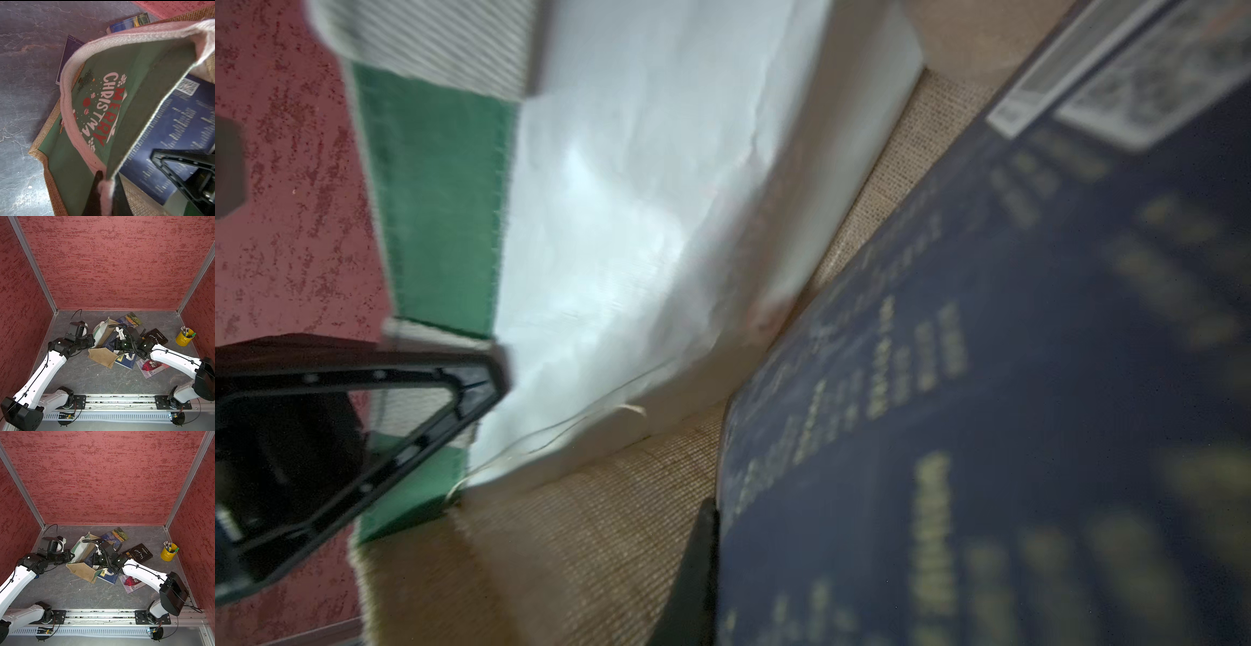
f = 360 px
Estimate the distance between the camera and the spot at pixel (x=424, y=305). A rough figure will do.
approx. 12 centimeters
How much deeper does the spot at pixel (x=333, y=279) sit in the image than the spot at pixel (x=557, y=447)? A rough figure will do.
approx. 27 centimeters
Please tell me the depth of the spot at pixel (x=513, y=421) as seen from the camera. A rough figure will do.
approx. 14 centimeters
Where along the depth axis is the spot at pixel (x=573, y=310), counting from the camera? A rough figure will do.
approx. 13 centimeters
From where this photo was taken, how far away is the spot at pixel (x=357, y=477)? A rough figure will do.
approx. 12 centimeters
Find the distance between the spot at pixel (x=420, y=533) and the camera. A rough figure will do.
approx. 14 centimeters
